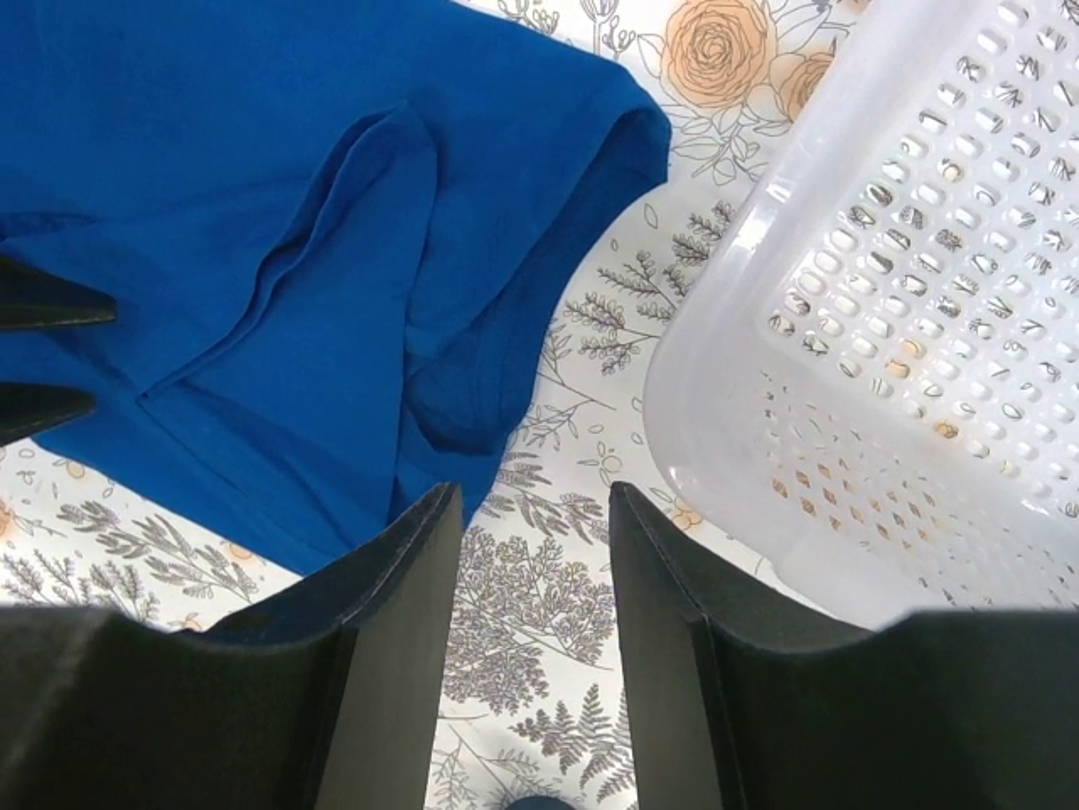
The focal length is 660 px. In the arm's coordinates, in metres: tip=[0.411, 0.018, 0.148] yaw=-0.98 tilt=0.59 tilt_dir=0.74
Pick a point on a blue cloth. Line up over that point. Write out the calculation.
Blue cloth: pixel (334, 203)
Going straight down, the gripper lands at: (570, 366)
Offset right in the picture ~ -0.086 m
Offset up in the picture ~ 0.065 m
Picture right, in the arm's axes = (cos(yaw), sin(yaw)) = (cos(-0.98), sin(-0.98)) = (0.557, -0.830)
Picture up, in the arm's axes = (-sin(yaw), cos(yaw)) = (0.830, 0.557)
Move = offset right * picture right + offset up * picture up = -0.086 * (0.557, -0.830) + 0.065 * (0.830, 0.557) = (0.006, 0.108) m
Goal = tip + move = (0.411, 0.018) + (0.006, 0.108) = (0.417, 0.126) m
Distance to move = sqrt(0.006**2 + 0.108**2) = 0.108 m
Lined up before the move (within 0.02 m)? 0.108 >= 0.02, so no
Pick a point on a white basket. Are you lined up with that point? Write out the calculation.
White basket: pixel (864, 395)
Going straight down, the gripper lands at: (570, 366)
Offset right in the picture ~ 0.119 m
Offset up in the picture ~ -0.008 m
Picture right, in the arm's axes = (cos(yaw), sin(yaw)) = (cos(-0.98), sin(-0.98)) = (0.557, -0.830)
Picture up, in the arm's axes = (-sin(yaw), cos(yaw)) = (0.830, 0.557)
Move = offset right * picture right + offset up * picture up = 0.119 * (0.557, -0.830) + (-0.008) * (0.830, 0.557) = (0.060, -0.103) m
Goal = tip + move = (0.411, 0.018) + (0.060, -0.103) = (0.471, -0.085) m
Distance to move = sqrt(0.060**2 + (-0.103)**2) = 0.119 m
Lined up (within 0.02 m)? 0.119 >= 0.02, so no
